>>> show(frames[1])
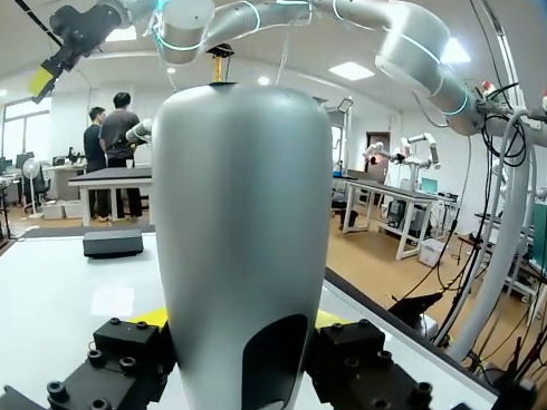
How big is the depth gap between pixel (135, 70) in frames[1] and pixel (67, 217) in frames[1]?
2.3 feet.
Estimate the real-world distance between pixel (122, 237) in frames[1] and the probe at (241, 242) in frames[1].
1.2 feet.
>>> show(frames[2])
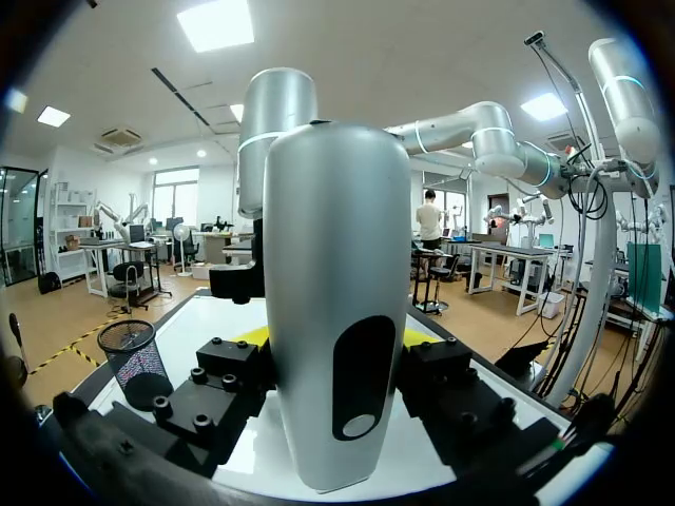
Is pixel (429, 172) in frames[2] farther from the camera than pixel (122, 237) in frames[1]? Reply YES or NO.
YES.
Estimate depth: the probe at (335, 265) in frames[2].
0.2 feet.
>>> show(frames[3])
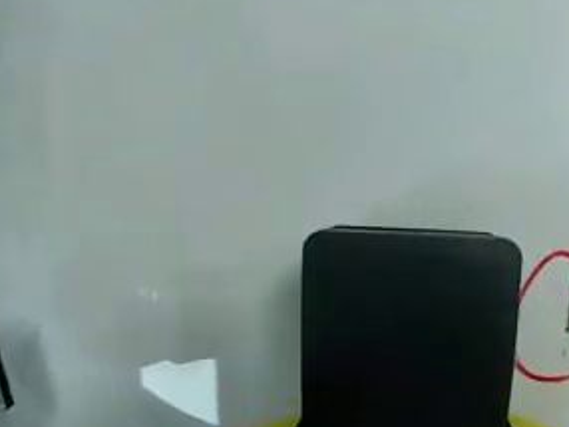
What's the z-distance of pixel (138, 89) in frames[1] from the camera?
12.8 feet.
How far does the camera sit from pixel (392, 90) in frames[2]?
7.2 feet.
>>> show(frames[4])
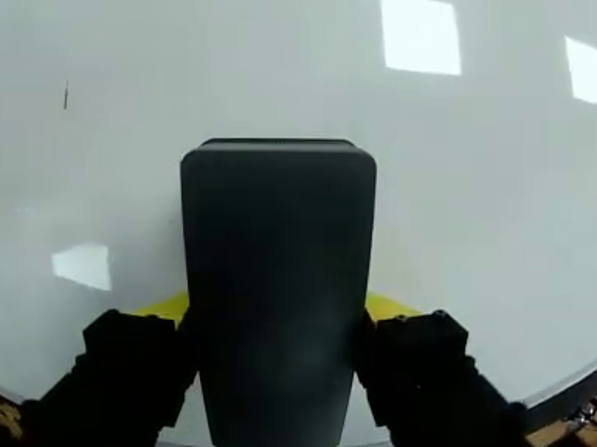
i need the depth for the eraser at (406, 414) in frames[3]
0.3 feet.
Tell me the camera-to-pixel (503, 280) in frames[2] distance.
10.1 feet.
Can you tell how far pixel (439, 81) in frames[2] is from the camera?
6.0 feet.
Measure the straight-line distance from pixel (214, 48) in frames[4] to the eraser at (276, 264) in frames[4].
0.4 feet.
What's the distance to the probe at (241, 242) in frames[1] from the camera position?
0.2 feet.
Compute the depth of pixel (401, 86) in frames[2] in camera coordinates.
6.9 feet.
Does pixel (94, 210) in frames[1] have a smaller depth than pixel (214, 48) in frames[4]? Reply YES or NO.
NO.
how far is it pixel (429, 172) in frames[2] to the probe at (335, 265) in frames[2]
17.9 feet.
